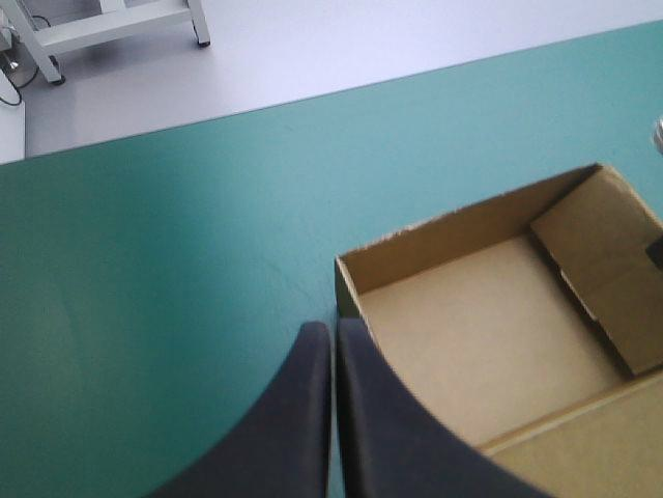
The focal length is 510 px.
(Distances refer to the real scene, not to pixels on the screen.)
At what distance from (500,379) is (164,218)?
391mm

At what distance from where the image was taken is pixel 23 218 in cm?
58.6

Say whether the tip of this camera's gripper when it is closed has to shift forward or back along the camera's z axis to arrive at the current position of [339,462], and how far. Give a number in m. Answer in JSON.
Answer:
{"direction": "forward", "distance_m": 0.335}

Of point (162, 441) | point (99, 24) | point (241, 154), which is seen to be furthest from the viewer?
point (99, 24)

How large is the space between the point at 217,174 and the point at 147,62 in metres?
1.369

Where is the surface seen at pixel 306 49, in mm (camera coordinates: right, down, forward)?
(-77, -617, 1819)

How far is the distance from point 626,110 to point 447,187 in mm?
265

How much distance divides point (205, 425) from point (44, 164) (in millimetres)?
383

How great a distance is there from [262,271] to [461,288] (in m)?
0.207

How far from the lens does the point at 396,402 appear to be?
0.082 m

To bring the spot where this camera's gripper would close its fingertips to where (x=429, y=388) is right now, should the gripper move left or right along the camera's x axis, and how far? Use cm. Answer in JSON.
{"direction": "right", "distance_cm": 9.1}

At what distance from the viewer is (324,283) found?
53.8 cm

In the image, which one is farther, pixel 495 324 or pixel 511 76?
pixel 511 76

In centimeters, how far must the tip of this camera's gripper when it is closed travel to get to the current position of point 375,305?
39.9

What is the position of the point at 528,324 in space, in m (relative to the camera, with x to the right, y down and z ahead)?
(0.195, 0.098, 0.501)

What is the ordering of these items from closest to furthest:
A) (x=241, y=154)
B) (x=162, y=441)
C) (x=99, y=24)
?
(x=162, y=441) < (x=241, y=154) < (x=99, y=24)

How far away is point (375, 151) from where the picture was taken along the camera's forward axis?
0.628 metres

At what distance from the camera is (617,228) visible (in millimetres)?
454

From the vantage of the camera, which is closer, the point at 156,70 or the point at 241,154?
the point at 241,154

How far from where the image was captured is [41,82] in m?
1.745

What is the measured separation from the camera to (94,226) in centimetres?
57.8

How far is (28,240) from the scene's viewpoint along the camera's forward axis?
571 millimetres

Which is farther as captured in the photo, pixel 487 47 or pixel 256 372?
pixel 487 47

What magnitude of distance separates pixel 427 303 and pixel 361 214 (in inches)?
5.07

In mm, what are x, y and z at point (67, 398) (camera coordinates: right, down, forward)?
(-242, 164, 483)

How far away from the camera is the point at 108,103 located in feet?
5.543

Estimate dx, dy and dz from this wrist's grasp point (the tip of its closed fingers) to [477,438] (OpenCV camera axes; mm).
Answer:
(128, 155, 328)
